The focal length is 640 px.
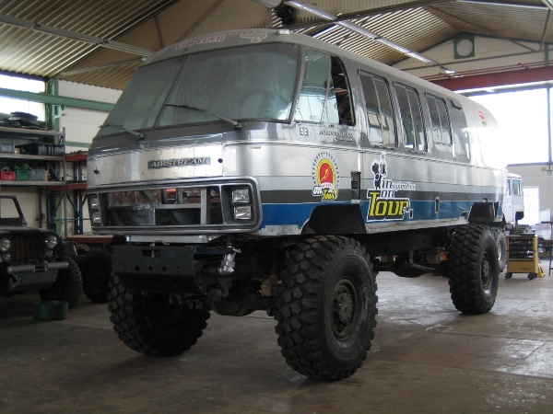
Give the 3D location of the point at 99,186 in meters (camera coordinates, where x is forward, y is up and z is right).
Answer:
(6.01, 0.20, -1.67)

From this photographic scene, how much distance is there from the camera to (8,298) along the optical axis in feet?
41.6

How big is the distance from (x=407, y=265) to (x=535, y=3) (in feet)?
34.3

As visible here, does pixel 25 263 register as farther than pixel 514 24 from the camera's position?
No

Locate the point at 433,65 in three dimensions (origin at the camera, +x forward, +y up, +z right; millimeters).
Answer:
(22234, 4937, 5483)

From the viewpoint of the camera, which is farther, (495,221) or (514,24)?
(514,24)

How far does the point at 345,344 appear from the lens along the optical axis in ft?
18.7

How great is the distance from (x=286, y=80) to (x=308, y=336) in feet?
7.30

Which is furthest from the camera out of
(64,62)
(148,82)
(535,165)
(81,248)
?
(535,165)

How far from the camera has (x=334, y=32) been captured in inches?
758

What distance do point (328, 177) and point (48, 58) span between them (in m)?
15.0

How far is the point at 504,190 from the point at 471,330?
138 inches

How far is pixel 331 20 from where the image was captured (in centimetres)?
1600

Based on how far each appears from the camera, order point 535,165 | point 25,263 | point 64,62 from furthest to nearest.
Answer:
point 535,165
point 64,62
point 25,263

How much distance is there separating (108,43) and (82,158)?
11.1 feet

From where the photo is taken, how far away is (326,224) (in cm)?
624

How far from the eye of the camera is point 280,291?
5.45 meters

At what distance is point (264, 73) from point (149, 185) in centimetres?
142

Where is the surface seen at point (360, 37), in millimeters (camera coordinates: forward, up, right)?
(20766, 5542, 2748)

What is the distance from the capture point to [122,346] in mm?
7379

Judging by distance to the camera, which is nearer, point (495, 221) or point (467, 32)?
point (495, 221)

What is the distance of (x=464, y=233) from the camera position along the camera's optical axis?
8891 mm

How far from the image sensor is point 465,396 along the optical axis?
5.03 meters
